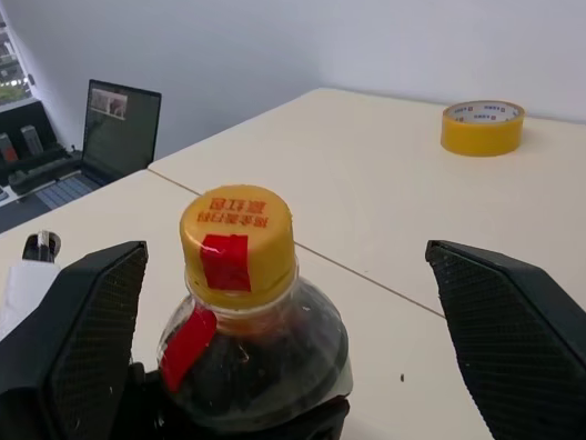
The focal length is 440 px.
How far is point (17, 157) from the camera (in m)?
1.417
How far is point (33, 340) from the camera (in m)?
0.062
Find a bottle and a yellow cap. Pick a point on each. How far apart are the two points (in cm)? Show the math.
Bottle: pixel (253, 349), depth ≈ 10.7 cm
Yellow cap: pixel (236, 229), depth ≈ 9.1 cm
Gap across the image ≈ 3.0 cm
Depth gap = 10.7 − 9.1 = 1.6 cm
Distance = √(gap across the image² + depth gap²) = √(3.0² + 1.6²) = 3.4 cm
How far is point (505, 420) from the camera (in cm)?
7.5
